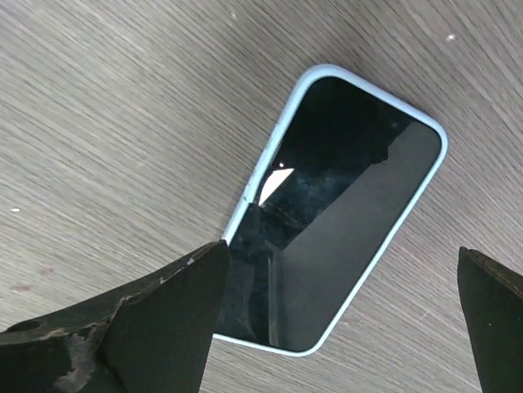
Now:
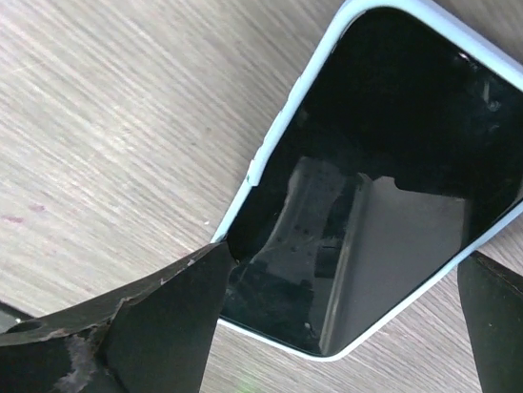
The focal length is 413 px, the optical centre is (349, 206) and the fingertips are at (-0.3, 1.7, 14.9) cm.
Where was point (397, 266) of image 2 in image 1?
[341, 251]
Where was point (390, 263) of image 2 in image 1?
[336, 249]
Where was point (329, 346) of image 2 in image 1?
[303, 342]
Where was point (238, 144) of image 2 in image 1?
[217, 182]
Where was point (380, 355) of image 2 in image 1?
[346, 347]
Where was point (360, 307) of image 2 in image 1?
[320, 299]
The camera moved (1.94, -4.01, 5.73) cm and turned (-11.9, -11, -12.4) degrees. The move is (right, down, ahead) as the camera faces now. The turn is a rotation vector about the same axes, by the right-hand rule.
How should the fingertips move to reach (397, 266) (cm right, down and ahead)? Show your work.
In image 1: (341, 251)
Lens distortion: small
Corrected for the turn = (341, 251) rotated by (11.9, 11, 12.4) degrees = (420, 171)
Shift in y = 171 - 266 = -95 px
Pixels from centre = 171 - 206 = -35 px
Depth = (focal length * move down - pixels from centre * move ahead) / shift = (413 * (-4.01) - (-35) * 5.73) / (-95) = (-1656.13 - (-200.55)) / (-95) = -1455.58 / (-95) = 15.3 cm
Right of the camera = (x - centre x) * depth / focal length = (397 - 349) * 15.3 / 413 = 1.8 cm
Down from the camera = (y - centre y) * depth / focal length = (266 - 206) * 15.3 / 413 = 2.2 cm
Offset = (right, down, depth) - fingertips = (1.8, 2.2, 15.3) - (-0.3, 1.7, 14.9) = (2.1, 0.5, 0.4) cm
Between the fingers? maybe
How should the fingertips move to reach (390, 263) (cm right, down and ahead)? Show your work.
In image 1: (336, 249)
Lens distortion: small
Corrected for the turn = (336, 249) rotated by (11.9, 11, 12.4) degrees = (416, 168)
Shift in y = 168 - 263 = -95 px
Pixels from centre = 168 - 206 = -38 px
Depth = (focal length * move down - pixels from centre * move ahead) / shift = (413 * (-4.01) - (-38) * 5.73) / (-95) = (-1656.13 - (-217.74)) / (-95) = -1438.39 / (-95) = 15.1 cm
Right of the camera = (x - centre x) * depth / focal length = (390 - 349) * 15.1 / 413 = 1.5 cm
Down from the camera = (y - centre y) * depth / focal length = (263 - 206) * 15.1 / 413 = 2.1 cm
Offset = (right, down, depth) - fingertips = (1.5, 2.1, 15.1) - (-0.3, 1.7, 14.9) = (1.8, 0.4, 0.2) cm
Between the fingers? yes
